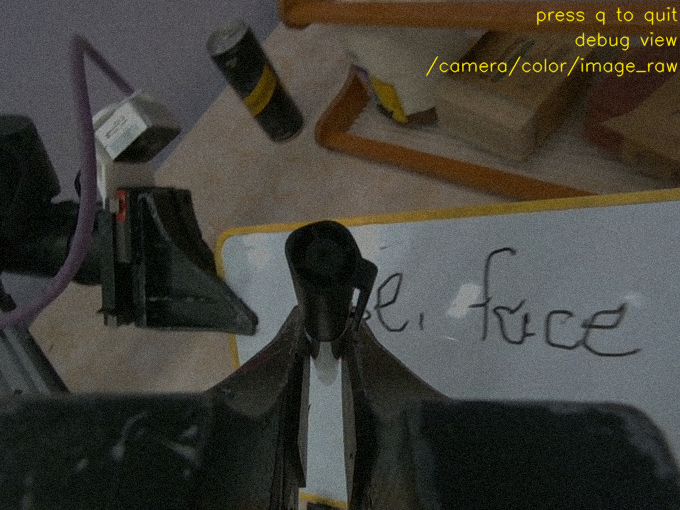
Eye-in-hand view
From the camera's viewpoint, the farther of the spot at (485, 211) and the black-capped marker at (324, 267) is the spot at (485, 211).
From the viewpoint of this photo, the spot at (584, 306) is 0.213 metres away.
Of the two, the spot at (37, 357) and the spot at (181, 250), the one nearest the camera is the spot at (181, 250).
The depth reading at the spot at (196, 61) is 0.689 metres.
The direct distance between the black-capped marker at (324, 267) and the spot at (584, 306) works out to 0.185 metres.
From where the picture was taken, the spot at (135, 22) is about 0.603 metres away.
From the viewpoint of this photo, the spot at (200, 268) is 0.297 metres away.
